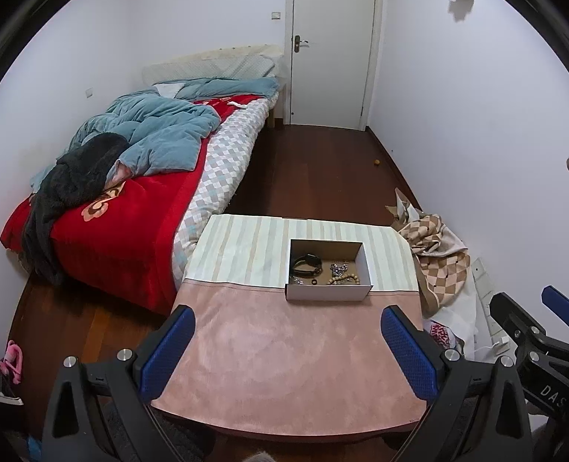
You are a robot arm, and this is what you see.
At what distance from the camera does the point at 423,81 appear? Roughly is fine. Tell me briefly.
Maybe 1044 mm.

Which has the larger distance to the camera, the point at 305,222 or the point at 398,83? Tell me briefly.
It would be the point at 398,83.

How far is the point at 337,80 from where the picture was taken? Roughly is fine. Tell me briefly.
1909 mm from the camera.

Looking at this photo, is the point at 140,352 farther from the camera than the point at 188,400?
no

Tell me the distance from the viewpoint to the point at 248,267. Roughly is fine. Tell me briefly.
The point at 248,267 sits about 540 mm away.

